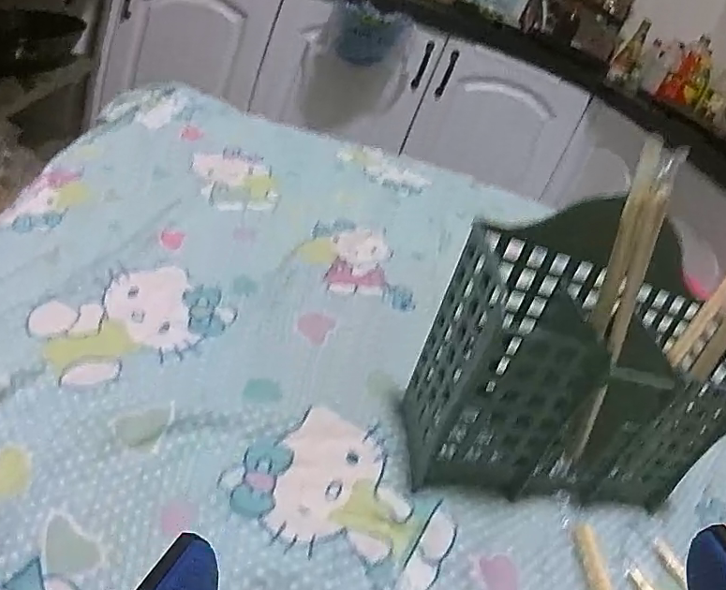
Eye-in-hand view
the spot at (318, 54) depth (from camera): 134 cm
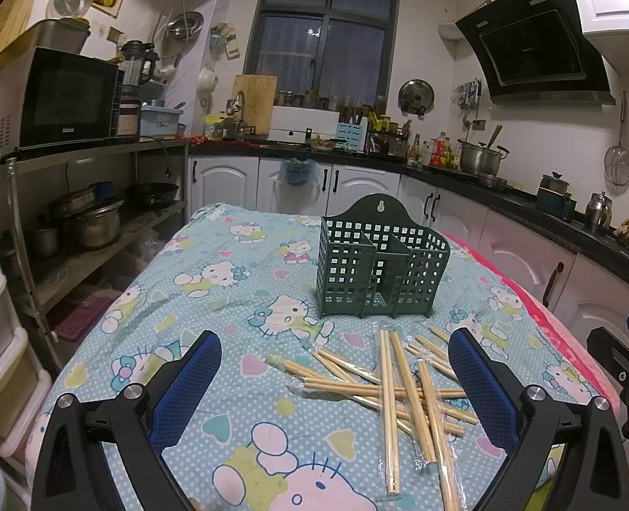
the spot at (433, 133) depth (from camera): 193 cm
